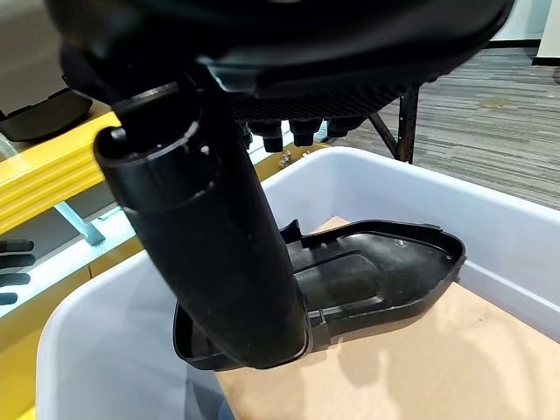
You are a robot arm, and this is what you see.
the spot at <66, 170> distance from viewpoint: 12.3 inches
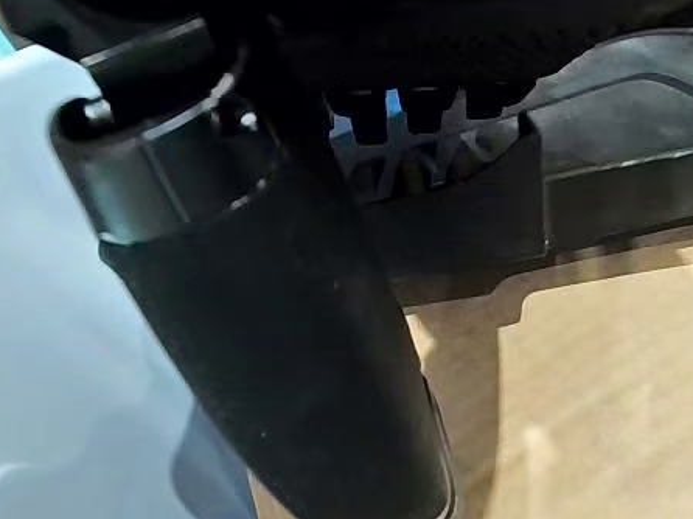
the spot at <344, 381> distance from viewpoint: 2.7 inches
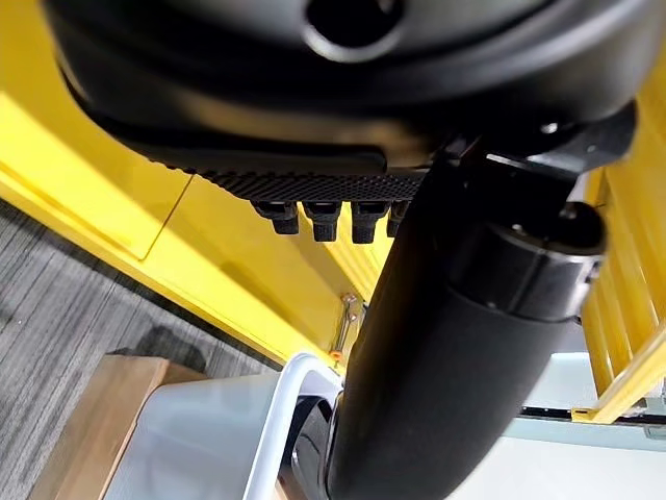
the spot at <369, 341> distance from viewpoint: 2.8 inches
